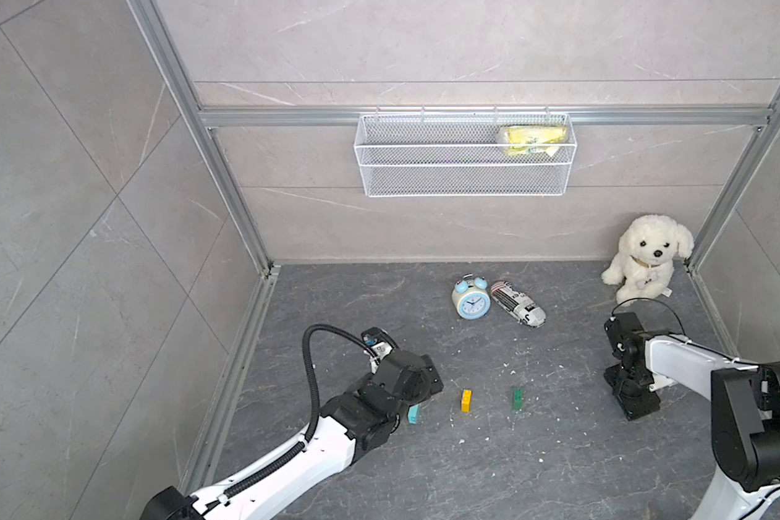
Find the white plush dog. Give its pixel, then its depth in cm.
(643, 266), 106.3 cm
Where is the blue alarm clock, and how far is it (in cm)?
(471, 298), 106.8 cm
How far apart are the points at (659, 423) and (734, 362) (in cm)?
41.7
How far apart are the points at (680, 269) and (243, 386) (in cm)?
114.9
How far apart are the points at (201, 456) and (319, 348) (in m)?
0.323
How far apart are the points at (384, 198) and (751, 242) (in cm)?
87.2
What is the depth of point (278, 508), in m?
0.487
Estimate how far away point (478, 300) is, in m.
1.071
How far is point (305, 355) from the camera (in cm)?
61.9
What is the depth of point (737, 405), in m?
0.509
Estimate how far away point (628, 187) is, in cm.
109.1
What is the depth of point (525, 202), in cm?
112.2
